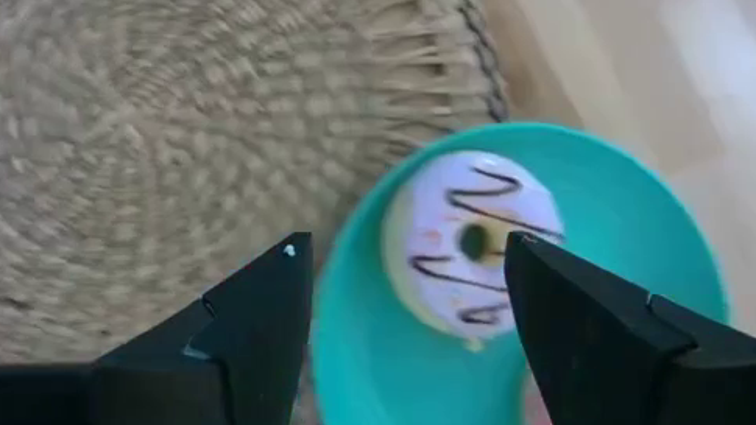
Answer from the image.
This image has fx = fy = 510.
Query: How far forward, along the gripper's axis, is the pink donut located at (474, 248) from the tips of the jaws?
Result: About 3.8 inches, forward only.
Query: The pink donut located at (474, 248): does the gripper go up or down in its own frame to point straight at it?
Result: In the gripper frame, pointing straight at the pink donut located at (474, 248) requires the gripper to move down.
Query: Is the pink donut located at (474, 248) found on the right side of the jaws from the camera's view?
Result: yes
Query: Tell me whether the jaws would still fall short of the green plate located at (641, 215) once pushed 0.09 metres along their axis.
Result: yes
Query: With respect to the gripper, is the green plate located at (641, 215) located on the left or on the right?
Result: That's right.
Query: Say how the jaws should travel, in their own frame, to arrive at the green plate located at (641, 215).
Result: You'd move 4.8 inches right, 2.0 inches down and 5.1 inches forward.
